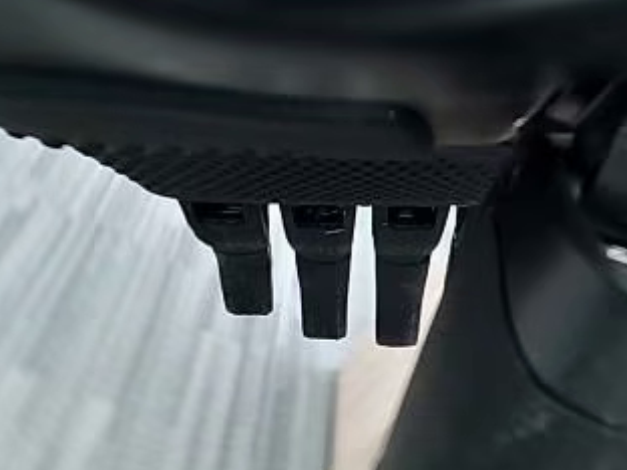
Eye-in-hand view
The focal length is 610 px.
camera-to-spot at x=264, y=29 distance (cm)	5.4
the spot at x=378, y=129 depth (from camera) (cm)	6.2
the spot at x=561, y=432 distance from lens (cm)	6.5
